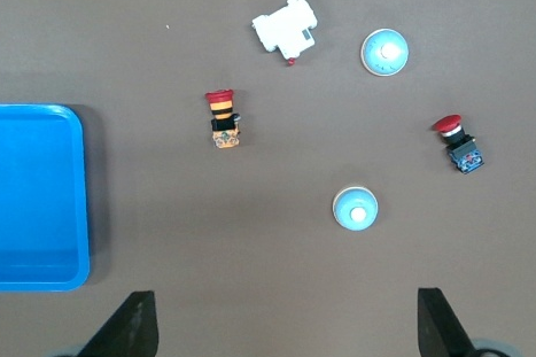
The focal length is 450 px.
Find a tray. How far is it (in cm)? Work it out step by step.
Position in the image: (16, 180)
Edges: (17, 105), (17, 289)
Size in the image = 289 - 105 = 184 px
Physical size ≈ 26.0 cm
Distance = focal length * physical size / size in the image = 450 * 26.0 / 184 = 63.6 cm
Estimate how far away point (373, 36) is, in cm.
59.2
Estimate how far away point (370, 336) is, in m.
0.67
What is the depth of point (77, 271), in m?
0.62
